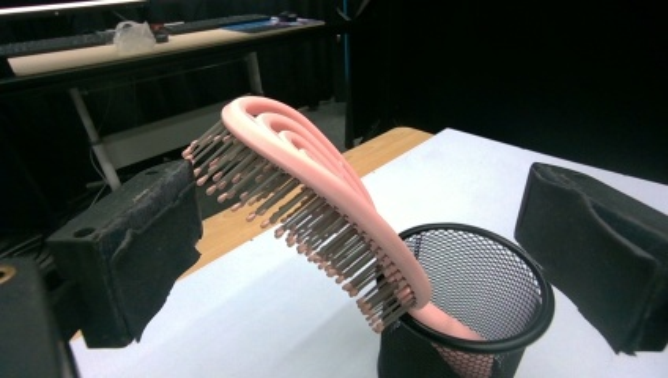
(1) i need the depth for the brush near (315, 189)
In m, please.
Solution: 0.098 m
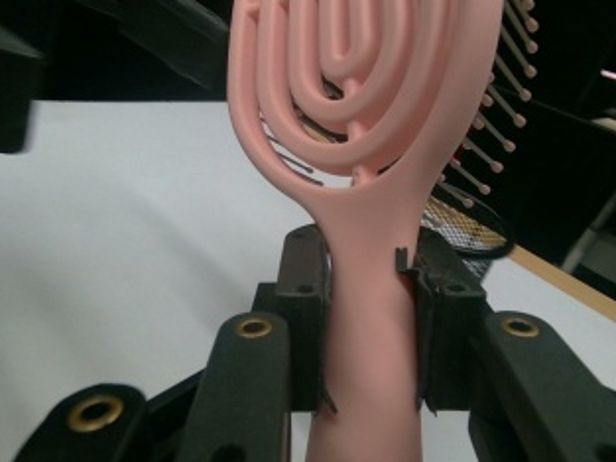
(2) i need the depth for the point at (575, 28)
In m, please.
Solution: 1.308 m
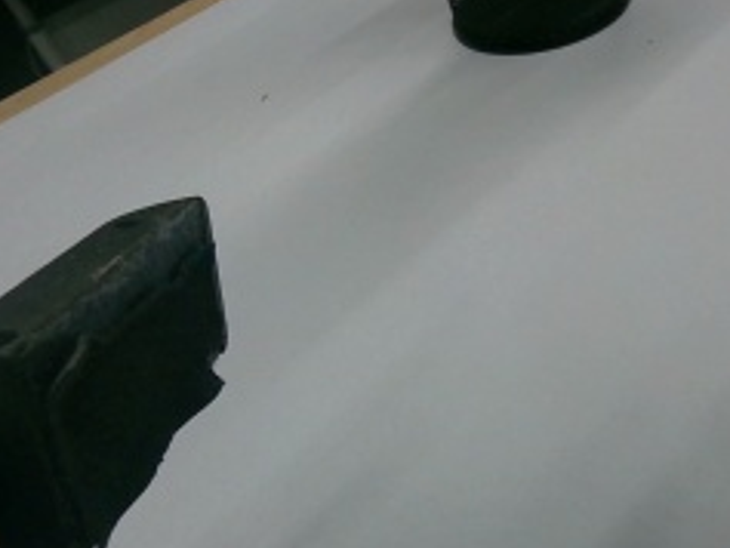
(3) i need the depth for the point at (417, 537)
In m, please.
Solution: 0.148 m
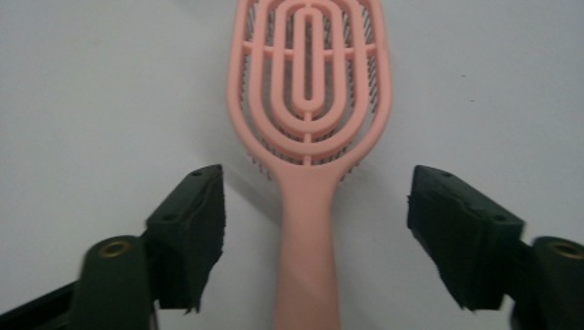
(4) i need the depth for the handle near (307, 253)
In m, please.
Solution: 0.107 m
